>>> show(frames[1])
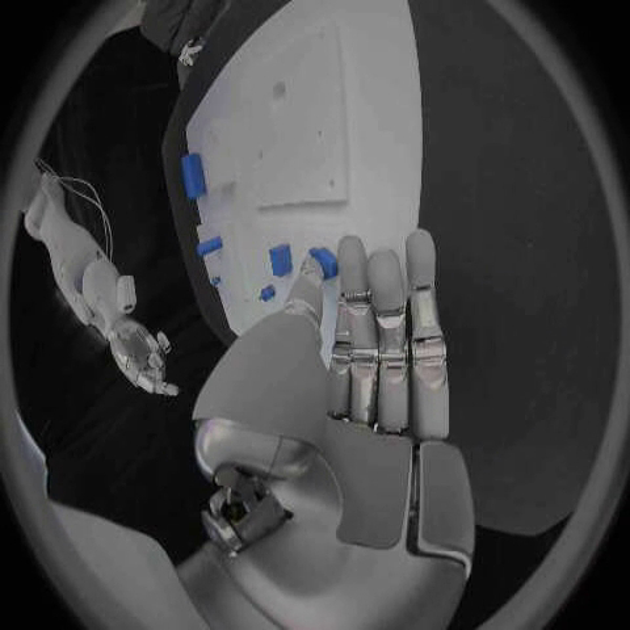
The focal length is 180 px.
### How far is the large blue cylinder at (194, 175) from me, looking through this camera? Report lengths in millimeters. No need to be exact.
211 mm

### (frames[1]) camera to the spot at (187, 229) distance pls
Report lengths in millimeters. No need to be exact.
425 mm

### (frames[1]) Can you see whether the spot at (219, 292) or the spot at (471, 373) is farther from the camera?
The spot at (219, 292)

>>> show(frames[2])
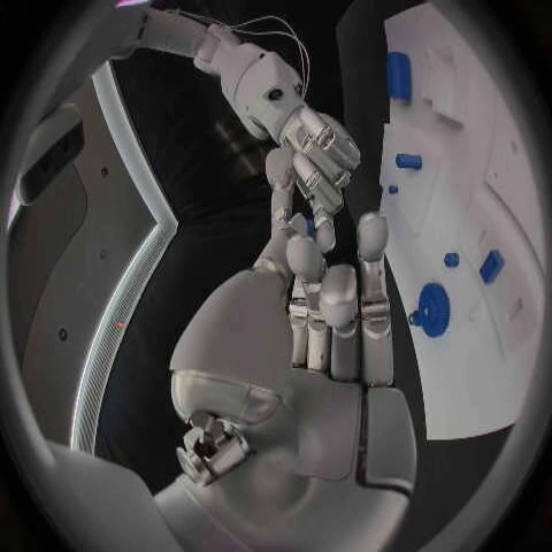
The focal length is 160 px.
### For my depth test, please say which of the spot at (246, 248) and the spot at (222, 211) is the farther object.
The spot at (222, 211)

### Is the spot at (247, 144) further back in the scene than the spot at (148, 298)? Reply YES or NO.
NO

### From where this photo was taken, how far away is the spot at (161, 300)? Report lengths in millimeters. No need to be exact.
936 mm

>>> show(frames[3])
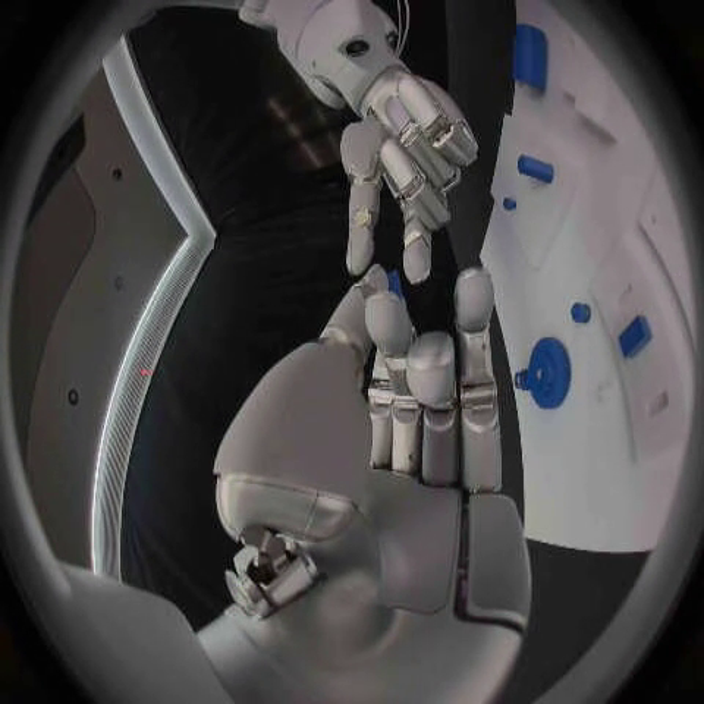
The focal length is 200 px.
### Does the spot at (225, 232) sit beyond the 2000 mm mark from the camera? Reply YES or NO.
NO

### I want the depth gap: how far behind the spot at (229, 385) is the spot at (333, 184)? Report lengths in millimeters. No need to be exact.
145 mm

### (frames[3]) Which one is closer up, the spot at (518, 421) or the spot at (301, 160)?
The spot at (518, 421)

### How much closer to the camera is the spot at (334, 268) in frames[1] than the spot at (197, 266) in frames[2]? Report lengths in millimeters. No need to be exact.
865 mm

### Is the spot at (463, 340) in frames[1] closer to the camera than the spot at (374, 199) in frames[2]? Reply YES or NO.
YES

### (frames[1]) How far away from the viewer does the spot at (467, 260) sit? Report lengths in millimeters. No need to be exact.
85 mm

